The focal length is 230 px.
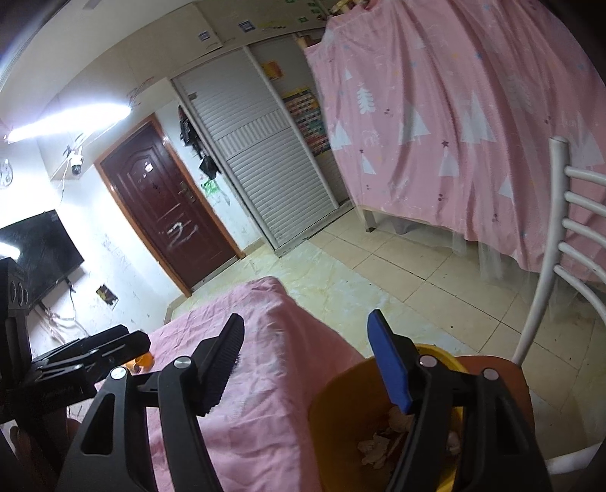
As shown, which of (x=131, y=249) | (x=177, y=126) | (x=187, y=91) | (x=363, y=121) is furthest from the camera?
(x=131, y=249)

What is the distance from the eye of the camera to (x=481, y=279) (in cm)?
93.2

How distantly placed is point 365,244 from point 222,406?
164.0 centimetres

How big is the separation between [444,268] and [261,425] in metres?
1.277

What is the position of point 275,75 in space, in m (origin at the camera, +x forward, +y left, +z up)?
(1.678, 0.270, 1.718)

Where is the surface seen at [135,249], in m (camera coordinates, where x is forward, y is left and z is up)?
(2.155, 1.942, 0.102)

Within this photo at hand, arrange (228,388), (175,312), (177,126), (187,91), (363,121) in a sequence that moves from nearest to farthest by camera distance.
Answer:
1. (228,388)
2. (363,121)
3. (187,91)
4. (177,126)
5. (175,312)

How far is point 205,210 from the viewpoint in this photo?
7.886 feet

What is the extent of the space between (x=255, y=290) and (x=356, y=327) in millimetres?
940

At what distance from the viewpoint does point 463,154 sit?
75.2cm

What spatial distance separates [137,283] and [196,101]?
1.960 meters

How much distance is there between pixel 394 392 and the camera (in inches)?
2.93

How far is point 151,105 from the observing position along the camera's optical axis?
5.144 feet

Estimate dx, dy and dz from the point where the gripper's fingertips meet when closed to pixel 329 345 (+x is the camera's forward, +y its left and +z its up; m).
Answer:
(0.216, -0.039, -0.099)

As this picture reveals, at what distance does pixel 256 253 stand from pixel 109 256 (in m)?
1.683

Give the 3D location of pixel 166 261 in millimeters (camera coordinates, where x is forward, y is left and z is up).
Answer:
(2375, 1612, -34)

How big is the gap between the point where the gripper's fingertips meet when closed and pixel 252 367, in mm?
146

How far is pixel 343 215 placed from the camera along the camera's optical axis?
2.291 metres

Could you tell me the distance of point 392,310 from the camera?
3.670 ft

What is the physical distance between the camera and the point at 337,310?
1.320 meters

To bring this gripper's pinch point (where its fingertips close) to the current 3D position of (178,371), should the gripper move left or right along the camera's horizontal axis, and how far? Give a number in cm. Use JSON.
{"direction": "left", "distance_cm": 4.6}

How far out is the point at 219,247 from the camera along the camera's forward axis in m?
2.599

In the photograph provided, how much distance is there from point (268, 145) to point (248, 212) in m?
0.626

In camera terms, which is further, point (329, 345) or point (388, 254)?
point (388, 254)

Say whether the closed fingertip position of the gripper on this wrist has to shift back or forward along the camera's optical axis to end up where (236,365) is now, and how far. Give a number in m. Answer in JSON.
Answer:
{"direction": "forward", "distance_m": 0.116}

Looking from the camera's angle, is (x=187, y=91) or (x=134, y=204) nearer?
(x=187, y=91)

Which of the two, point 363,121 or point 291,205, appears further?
point 291,205
